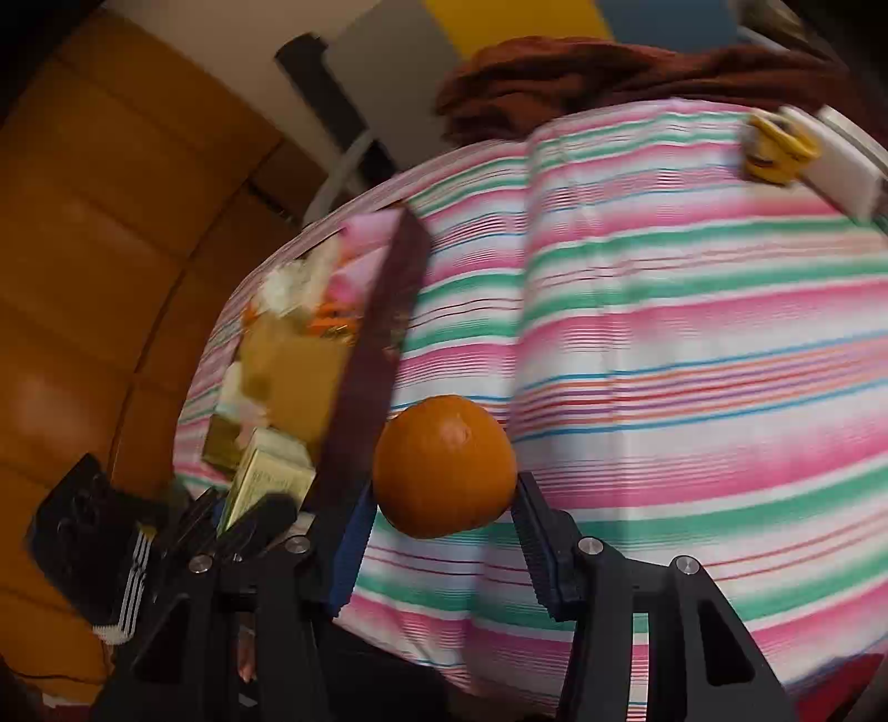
What's the orange's width in inches? Answer in JSON.
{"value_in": 1.8}
How far off is the striped cloth from whoever took this picture in inches? Answer in JSON.
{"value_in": 6.4}
